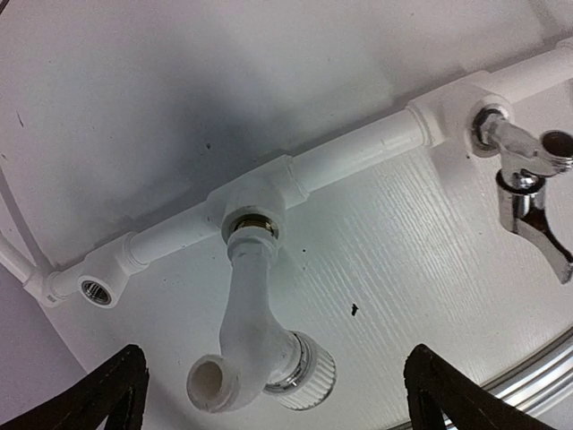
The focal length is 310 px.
Which half of the picture would contain the chrome faucet @ (532,160), right or left, after a flip that keeps the left and right edges where they are?
A. left
B. right
=> B
Seen from the camera, is the motion right or left when the hand shifts sideways from where the ribbed knob @ (309,385) is to where the chrome faucet @ (532,160) is?
A. left
B. right
=> B
